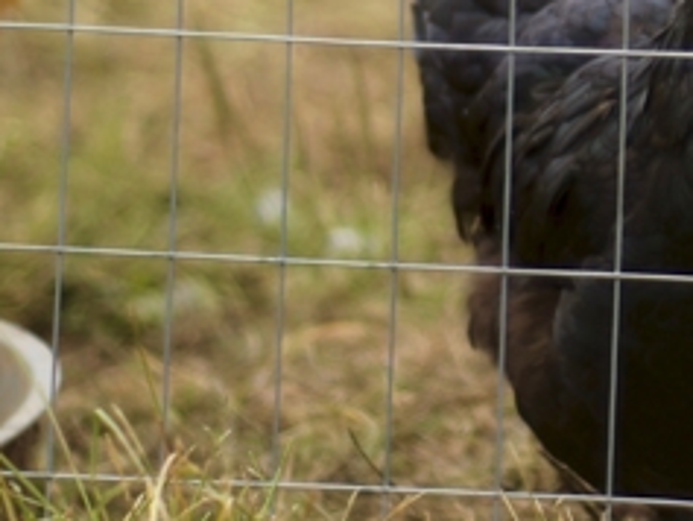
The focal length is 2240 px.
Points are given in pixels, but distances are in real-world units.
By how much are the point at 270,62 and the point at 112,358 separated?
1490 mm

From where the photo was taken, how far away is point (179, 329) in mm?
4096

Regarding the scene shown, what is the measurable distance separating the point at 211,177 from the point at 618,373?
2.31m

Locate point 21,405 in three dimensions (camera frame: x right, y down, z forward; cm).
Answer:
(-42, 19, 311)

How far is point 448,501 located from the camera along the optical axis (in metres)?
3.27

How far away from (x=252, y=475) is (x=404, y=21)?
5.22 ft

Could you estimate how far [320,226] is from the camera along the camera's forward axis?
4.34 m

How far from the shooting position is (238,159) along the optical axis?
4.84 metres

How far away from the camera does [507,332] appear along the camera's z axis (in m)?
2.87

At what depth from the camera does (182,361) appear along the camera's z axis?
3.98m

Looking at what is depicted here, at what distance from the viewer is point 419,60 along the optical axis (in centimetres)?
340

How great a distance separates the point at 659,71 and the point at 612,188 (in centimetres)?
16

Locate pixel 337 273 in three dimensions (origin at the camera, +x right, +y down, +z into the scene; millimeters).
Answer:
(-12, 24, 4261)

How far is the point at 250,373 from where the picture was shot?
12.8 ft

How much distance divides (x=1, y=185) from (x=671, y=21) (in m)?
2.41

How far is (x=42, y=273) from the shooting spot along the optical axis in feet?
14.4

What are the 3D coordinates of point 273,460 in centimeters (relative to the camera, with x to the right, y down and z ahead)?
(-9, 26, 298)
